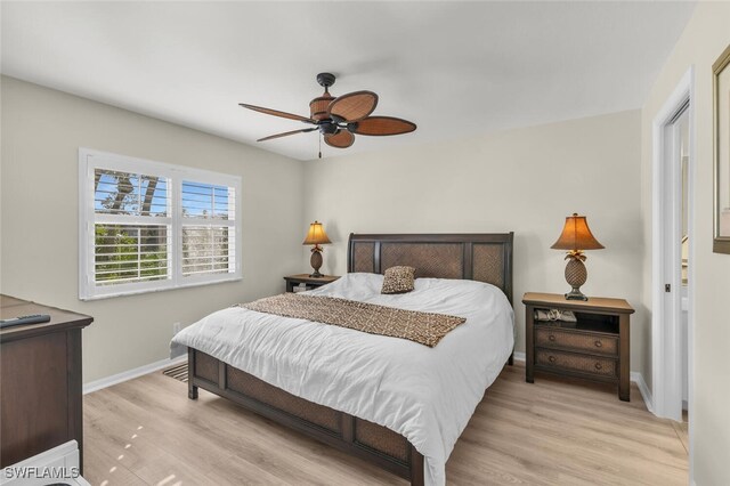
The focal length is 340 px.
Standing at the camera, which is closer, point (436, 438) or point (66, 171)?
point (436, 438)

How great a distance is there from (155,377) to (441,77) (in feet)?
11.7

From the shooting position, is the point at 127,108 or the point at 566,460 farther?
the point at 127,108

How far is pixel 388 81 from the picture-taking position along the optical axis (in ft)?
8.32

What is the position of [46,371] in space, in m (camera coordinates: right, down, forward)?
(-1.35, 0.54, 1.44)

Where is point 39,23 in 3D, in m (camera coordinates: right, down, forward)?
(-1.78, -1.20, 1.87)

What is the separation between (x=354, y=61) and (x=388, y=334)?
178 cm

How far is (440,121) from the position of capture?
3.38 metres

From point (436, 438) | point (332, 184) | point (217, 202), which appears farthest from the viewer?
point (332, 184)

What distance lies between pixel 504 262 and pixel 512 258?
112 mm

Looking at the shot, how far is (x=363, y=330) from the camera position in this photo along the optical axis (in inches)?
88.4

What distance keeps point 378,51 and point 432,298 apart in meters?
2.13

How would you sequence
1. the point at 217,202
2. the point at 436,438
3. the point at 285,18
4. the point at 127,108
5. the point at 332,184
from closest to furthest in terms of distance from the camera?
the point at 436,438 → the point at 285,18 → the point at 127,108 → the point at 217,202 → the point at 332,184

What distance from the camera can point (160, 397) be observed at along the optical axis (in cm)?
277

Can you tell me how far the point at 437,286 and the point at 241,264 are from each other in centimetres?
238

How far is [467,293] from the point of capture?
3189 millimetres

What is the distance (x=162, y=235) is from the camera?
11.3ft

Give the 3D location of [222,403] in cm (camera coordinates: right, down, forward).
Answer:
(-111, 125, 267)

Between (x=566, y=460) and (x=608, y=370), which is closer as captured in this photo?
(x=566, y=460)

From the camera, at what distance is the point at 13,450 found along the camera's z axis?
136cm

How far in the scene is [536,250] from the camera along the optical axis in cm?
347

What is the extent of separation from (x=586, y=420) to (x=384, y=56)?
9.32 ft

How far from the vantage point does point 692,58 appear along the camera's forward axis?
5.86 feet
